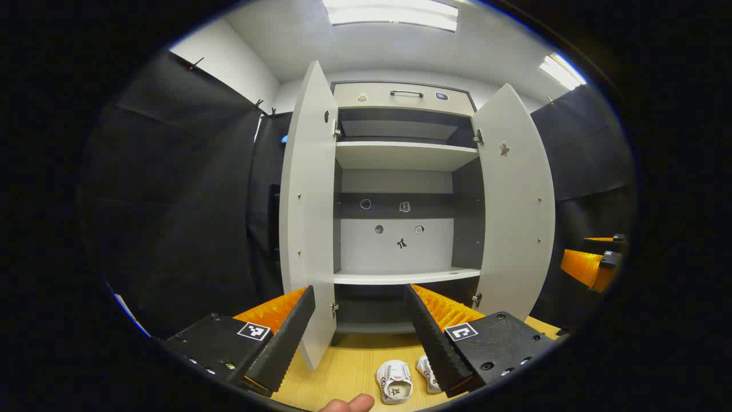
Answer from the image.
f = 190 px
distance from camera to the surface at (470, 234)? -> Approx. 56.2 cm.
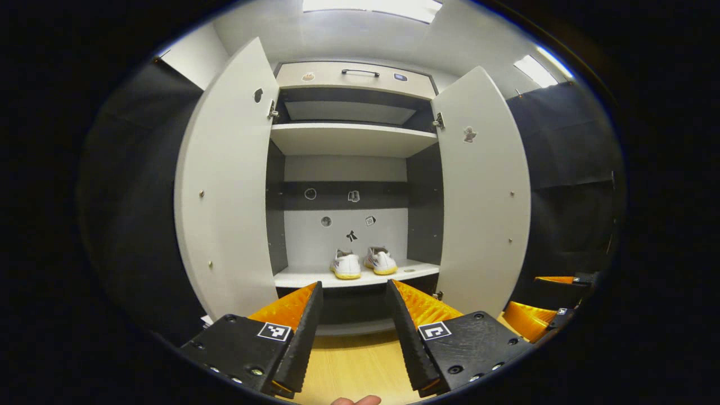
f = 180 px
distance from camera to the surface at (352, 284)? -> Approx. 40.4 cm.
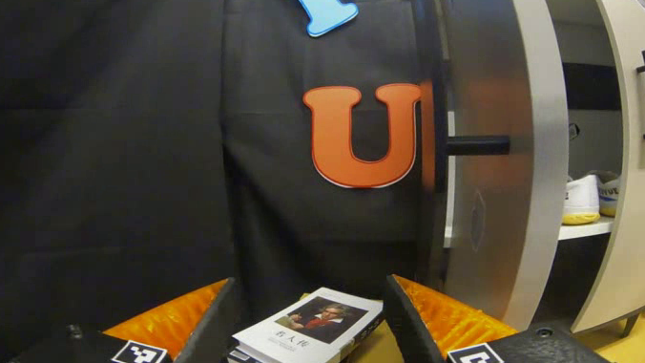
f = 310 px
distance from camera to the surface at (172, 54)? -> Approx. 61.4 cm.
